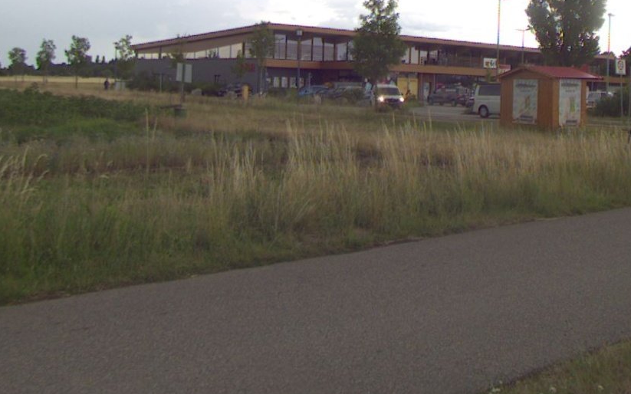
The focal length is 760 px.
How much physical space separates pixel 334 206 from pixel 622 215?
139 inches

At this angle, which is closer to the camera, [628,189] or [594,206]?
[594,206]

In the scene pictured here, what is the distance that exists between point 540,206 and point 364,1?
40.2m

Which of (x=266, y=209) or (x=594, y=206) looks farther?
(x=594, y=206)

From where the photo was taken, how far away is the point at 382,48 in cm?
4603

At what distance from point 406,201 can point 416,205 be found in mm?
144

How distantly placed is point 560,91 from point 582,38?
9339 mm

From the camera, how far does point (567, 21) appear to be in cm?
3601

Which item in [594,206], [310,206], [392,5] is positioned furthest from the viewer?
[392,5]

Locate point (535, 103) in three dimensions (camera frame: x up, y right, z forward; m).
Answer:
(3.42, 8.49, 28.82)

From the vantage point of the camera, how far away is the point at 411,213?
27.0ft

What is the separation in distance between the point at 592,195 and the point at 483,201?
6.62 ft

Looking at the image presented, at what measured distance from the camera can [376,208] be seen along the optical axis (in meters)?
8.10

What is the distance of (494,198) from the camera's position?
944 centimetres

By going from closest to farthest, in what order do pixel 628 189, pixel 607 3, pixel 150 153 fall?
pixel 628 189
pixel 150 153
pixel 607 3

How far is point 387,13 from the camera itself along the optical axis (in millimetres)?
46913

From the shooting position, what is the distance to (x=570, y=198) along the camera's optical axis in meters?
9.97

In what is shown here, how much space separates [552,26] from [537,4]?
4.36 feet

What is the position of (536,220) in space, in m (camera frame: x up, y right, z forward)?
(-0.25, 2.53, 8.74)

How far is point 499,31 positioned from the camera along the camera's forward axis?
53.0 metres

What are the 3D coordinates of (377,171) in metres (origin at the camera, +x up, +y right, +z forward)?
(0.26, 0.67, 8.06)

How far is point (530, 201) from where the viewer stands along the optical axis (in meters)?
9.53

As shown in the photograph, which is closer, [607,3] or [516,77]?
[516,77]
